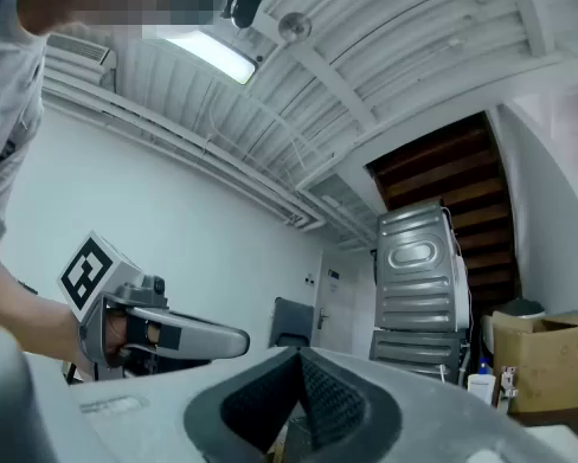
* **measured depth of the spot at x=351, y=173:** 187.5 centimeters
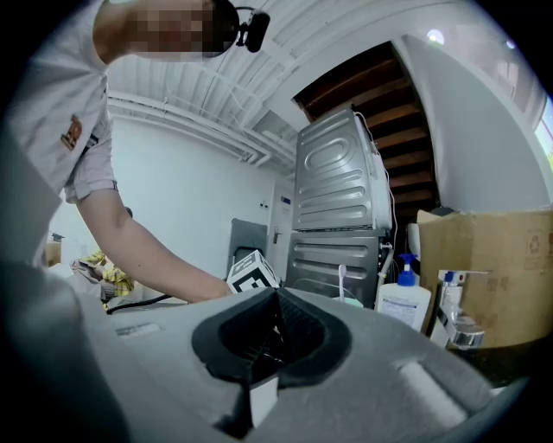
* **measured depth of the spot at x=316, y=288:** 61.7 centimeters
